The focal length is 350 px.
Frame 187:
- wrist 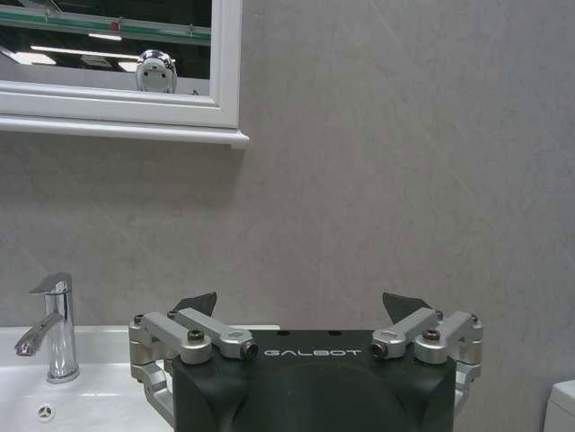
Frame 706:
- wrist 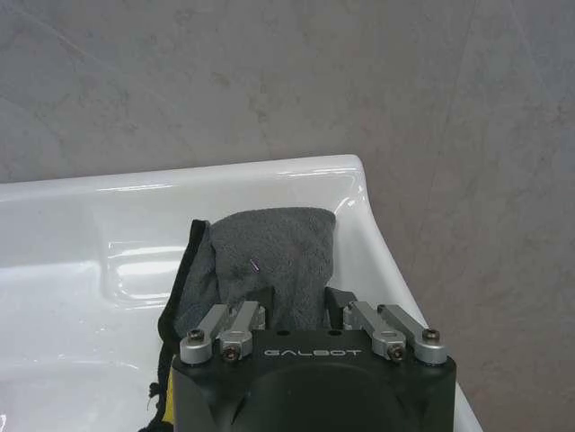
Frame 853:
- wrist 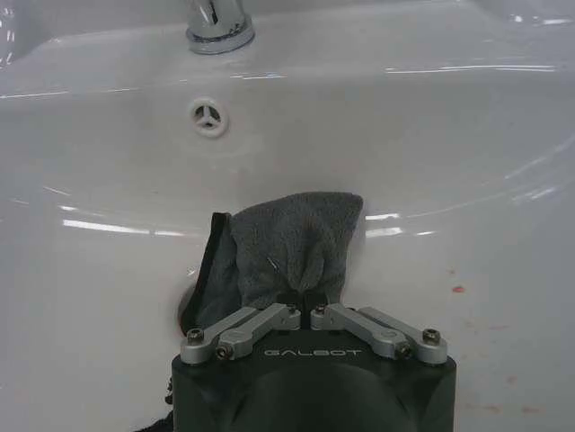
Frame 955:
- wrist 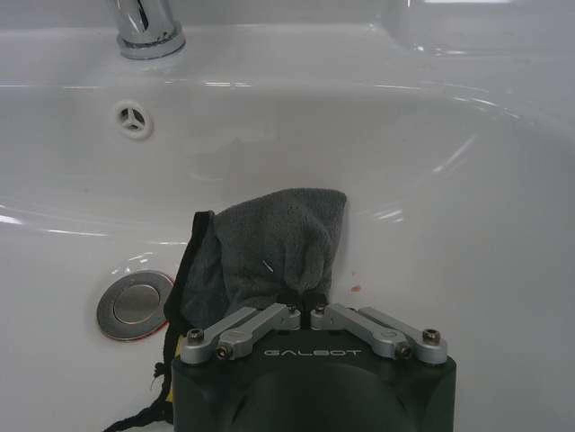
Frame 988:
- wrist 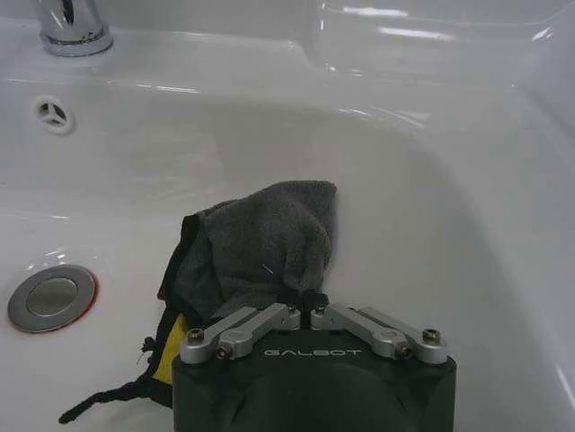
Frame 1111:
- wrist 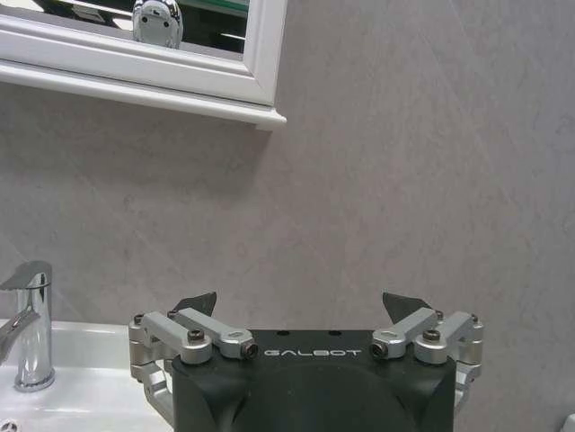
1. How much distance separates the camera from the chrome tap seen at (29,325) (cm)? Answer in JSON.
{"estimate_cm": 45}
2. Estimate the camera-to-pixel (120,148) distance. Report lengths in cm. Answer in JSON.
{"estimate_cm": 52}
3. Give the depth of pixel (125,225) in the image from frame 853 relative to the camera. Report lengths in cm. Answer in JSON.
{"estimate_cm": 31}
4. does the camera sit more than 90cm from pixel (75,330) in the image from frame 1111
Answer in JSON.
{"estimate": false}
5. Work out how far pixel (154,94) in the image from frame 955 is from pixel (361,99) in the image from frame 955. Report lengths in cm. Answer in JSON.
{"estimate_cm": 14}
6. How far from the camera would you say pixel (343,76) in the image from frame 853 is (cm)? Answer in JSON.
{"estimate_cm": 22}
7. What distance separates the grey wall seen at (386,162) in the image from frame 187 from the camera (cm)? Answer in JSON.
{"estimate_cm": 65}
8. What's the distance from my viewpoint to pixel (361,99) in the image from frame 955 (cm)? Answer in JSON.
{"estimate_cm": 23}
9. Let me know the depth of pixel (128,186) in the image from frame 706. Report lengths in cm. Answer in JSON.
{"estimate_cm": 29}
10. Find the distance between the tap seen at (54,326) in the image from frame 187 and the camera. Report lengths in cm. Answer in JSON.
{"estimate_cm": 56}
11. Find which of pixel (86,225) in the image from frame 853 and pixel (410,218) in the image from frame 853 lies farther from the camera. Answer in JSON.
{"estimate": "pixel (86,225) in the image from frame 853"}
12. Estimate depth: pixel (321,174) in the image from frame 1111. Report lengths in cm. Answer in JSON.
{"estimate_cm": 56}
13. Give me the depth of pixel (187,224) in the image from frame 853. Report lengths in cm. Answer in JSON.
{"estimate_cm": 30}
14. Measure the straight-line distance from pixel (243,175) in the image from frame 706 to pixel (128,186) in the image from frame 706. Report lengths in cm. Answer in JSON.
{"estimate_cm": 10}
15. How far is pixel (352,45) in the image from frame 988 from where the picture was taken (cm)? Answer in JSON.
{"estimate_cm": 29}
